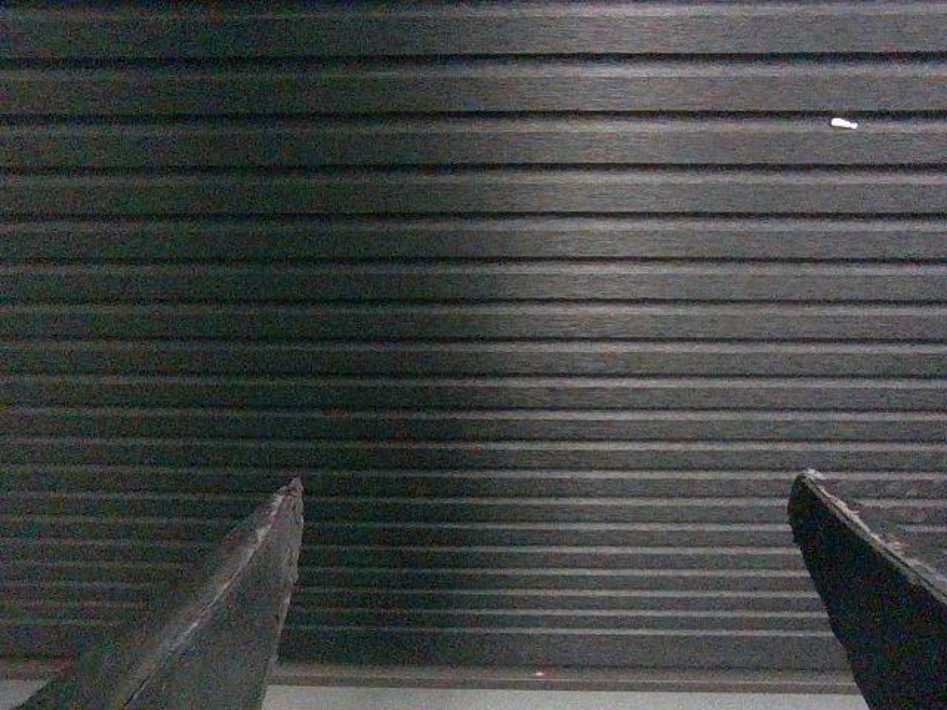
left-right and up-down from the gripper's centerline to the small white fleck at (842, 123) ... 14.7 cm to the right, then 3.3 cm up
